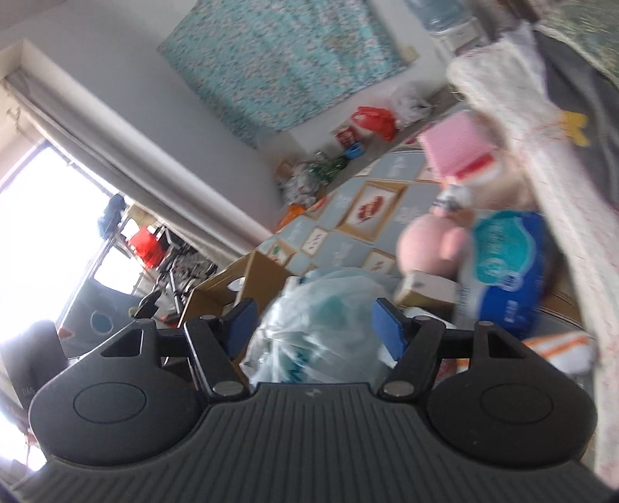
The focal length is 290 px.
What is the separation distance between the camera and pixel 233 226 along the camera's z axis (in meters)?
1.829

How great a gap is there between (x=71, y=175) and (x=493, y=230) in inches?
125.29

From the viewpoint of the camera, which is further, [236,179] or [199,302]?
[236,179]

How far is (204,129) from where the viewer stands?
1746 mm

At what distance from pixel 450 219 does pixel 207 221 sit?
1658 millimetres

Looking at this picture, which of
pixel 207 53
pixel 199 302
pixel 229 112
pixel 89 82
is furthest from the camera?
pixel 229 112

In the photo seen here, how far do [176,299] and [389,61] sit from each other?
6.855ft

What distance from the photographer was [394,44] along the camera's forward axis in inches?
53.53

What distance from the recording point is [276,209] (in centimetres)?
197.0

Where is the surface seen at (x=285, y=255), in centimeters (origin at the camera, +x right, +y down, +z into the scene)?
(-7.4, 5.2, 72.9)

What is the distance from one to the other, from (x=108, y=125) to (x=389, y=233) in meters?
1.716

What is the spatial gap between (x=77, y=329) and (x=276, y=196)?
2022 mm

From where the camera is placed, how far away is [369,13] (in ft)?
4.064

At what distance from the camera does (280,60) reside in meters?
1.525

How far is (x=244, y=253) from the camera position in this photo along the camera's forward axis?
1.868 metres

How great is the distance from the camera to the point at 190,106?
1702 mm

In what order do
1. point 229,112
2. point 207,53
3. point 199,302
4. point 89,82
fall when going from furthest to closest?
1. point 229,112
2. point 207,53
3. point 89,82
4. point 199,302

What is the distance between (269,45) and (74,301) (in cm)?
246.3

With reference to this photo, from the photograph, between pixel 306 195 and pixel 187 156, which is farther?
pixel 306 195

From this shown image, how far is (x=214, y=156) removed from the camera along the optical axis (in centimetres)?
172.7

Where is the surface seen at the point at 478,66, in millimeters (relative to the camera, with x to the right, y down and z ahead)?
(234, -242, 316)

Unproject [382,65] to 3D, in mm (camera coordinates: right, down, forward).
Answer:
(397, -999, 1473)

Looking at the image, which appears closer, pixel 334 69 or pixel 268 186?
pixel 334 69
